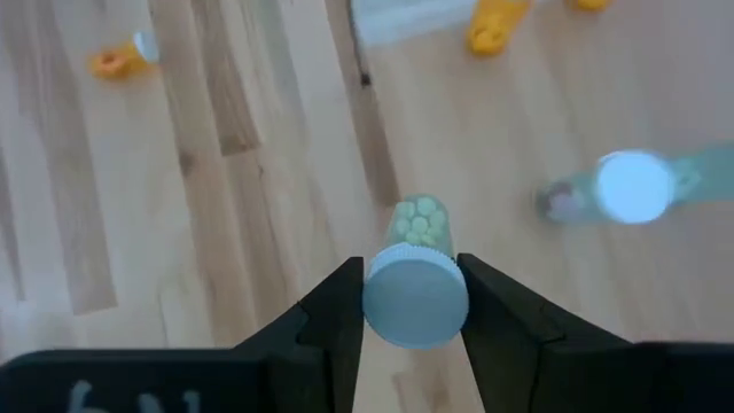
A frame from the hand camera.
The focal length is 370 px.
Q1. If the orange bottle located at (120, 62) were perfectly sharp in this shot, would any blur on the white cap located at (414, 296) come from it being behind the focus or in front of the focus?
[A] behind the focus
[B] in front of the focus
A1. B

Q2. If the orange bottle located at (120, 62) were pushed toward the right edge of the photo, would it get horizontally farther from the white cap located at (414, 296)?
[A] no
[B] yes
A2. A

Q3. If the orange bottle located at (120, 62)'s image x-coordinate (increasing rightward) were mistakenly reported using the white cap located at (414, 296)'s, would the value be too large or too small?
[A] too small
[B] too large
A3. B

